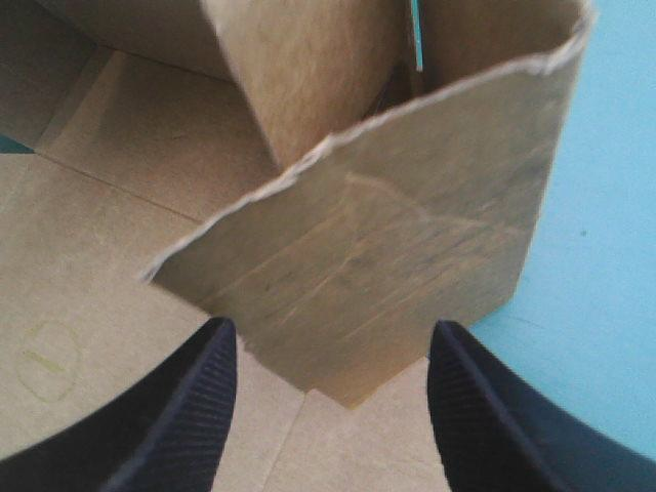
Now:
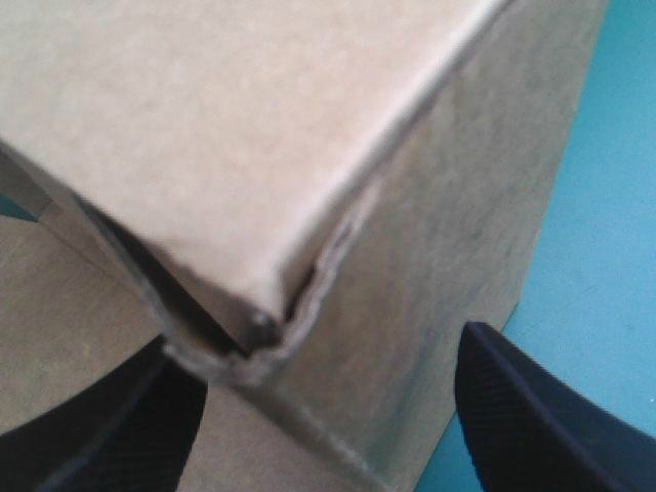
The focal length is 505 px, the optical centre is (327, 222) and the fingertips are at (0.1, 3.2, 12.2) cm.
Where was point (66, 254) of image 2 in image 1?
[65, 173]
